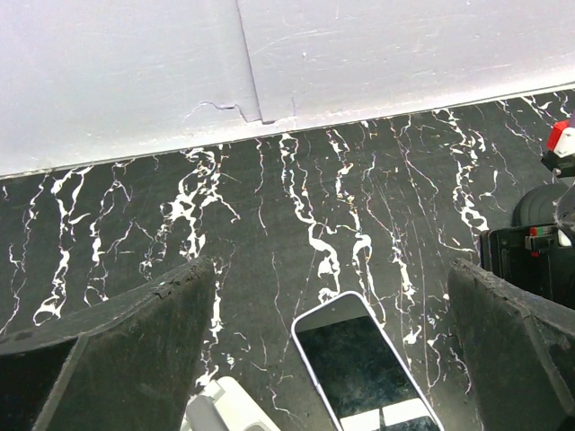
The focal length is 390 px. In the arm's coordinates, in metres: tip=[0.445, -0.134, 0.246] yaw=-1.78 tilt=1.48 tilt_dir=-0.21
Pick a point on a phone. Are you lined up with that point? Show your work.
Phone: pixel (374, 400)
Spot straight below the gripper: (336, 384)
Offset right in the picture ≈ 0.032 m
Offset up in the picture ≈ -0.012 m
Picture right, in the arm's axes = (cos(yaw), sin(yaw)) = (cos(-1.78), sin(-1.78)) = (-0.208, -0.978)
Picture up, in the arm's axes = (-sin(yaw), cos(yaw)) = (0.978, -0.208)
Move = offset right × picture right + offset up × picture up = 0.032 × (-0.208, -0.978) + (-0.012) × (0.978, -0.208) = (-0.018, -0.029) m
Goal = tip + move = (0.445, -0.134) + (-0.018, -0.029) = (0.427, -0.163) m
Length of the move = √((-0.018)² + (-0.029)²) = 0.034 m
Lined up (within 0.02 m)? 0.034 ≥ 0.02, so no
